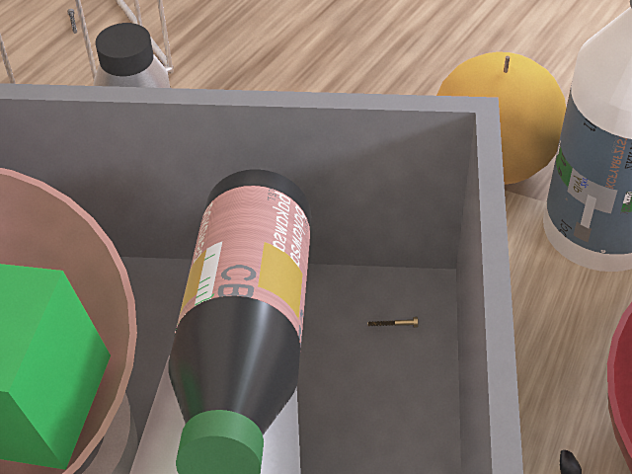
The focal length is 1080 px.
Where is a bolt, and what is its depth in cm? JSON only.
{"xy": [395, 322], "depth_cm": 56.7}
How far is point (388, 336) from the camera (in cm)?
56.6
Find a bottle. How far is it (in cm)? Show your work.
Location: (240, 321)
Edges: (178, 317), (301, 329)
Size in the image = √((301 - 178)² + (329 - 317)²) = 124 px
True size ≈ 4.9 cm
Distance = focal length · true size / size in the image = 1080 · 4.9 / 124 = 42.7 cm
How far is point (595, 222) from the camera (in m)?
0.57
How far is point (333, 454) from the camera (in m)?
0.52
